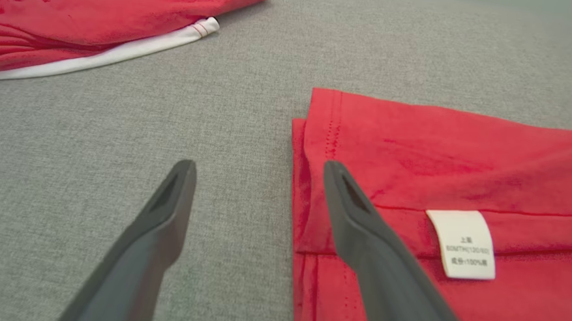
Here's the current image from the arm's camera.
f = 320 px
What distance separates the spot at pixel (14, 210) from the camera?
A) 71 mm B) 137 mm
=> B) 137 mm
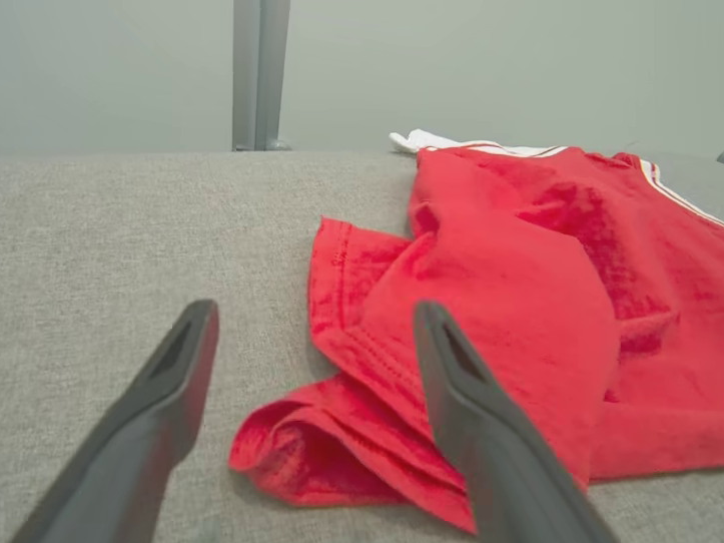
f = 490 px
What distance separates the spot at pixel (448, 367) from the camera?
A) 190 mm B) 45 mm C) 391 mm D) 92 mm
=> D) 92 mm
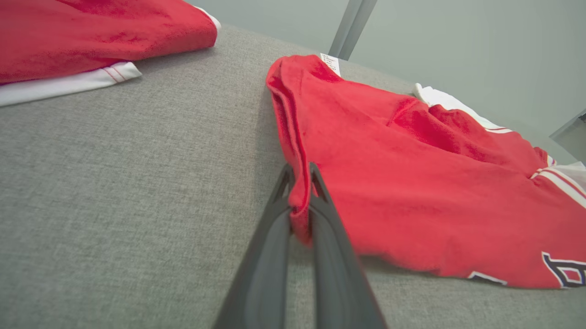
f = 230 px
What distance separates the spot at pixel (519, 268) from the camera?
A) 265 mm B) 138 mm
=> B) 138 mm
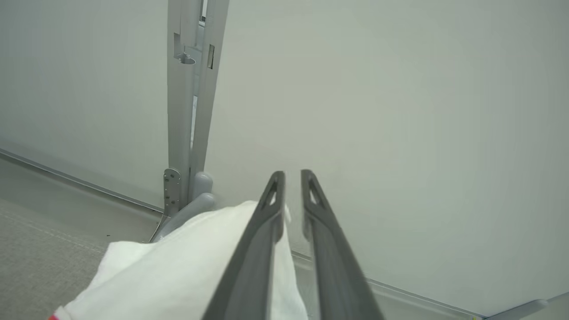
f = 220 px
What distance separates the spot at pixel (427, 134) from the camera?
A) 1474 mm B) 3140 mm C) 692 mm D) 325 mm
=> D) 325 mm
